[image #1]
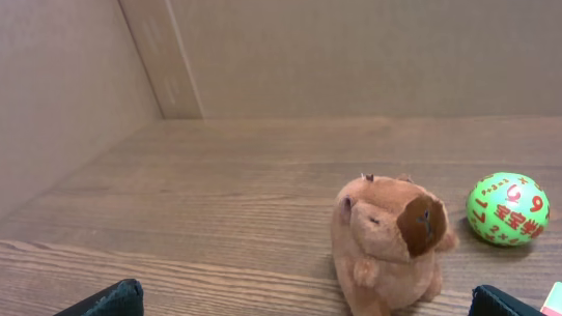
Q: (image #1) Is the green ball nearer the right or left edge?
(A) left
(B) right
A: (B)
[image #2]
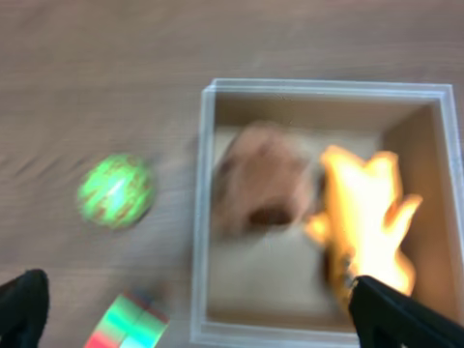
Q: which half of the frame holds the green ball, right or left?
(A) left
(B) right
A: (A)
